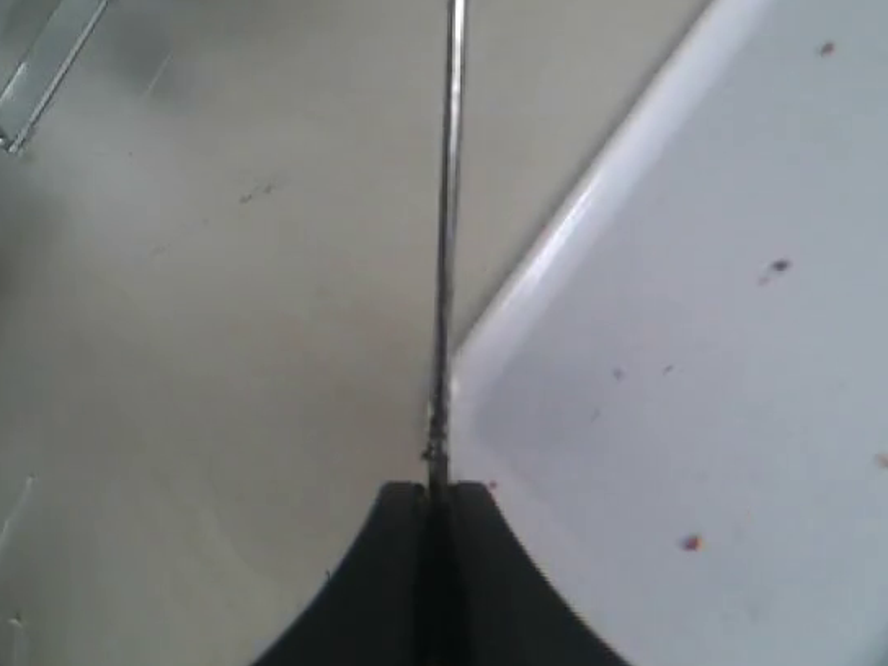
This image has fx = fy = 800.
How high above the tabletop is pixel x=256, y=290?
Approx. 0.0in

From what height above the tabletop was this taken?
Approx. 8.9in

